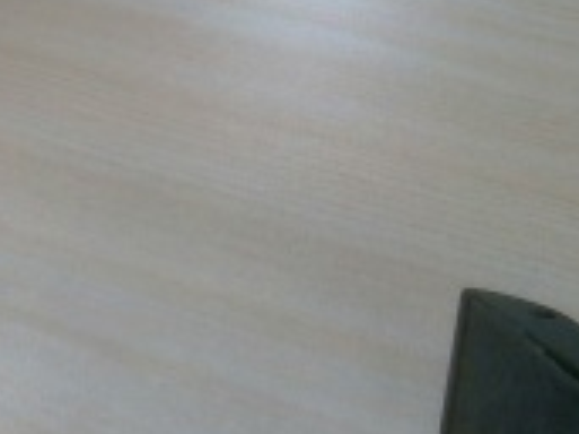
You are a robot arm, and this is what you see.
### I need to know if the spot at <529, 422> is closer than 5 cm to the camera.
No

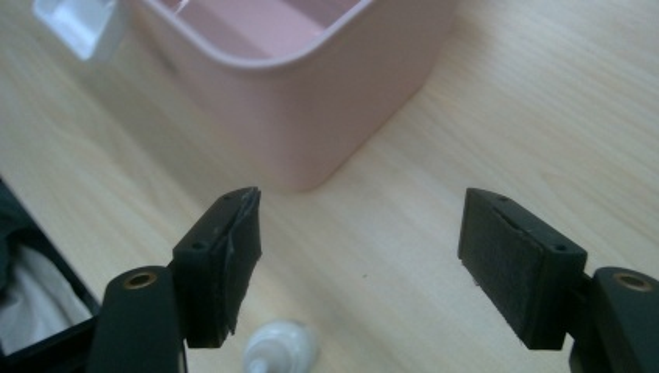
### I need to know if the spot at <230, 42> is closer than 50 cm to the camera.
Yes

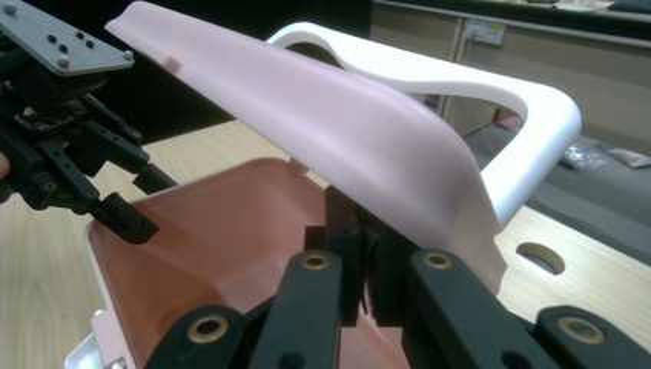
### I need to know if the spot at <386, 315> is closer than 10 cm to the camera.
Yes

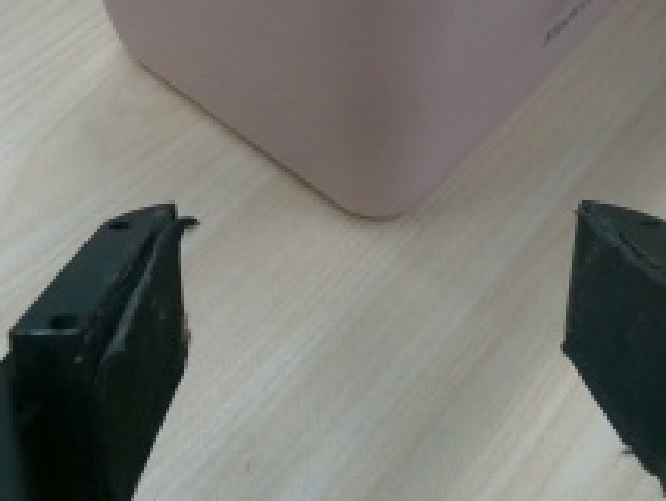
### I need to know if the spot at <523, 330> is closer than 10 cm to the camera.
No

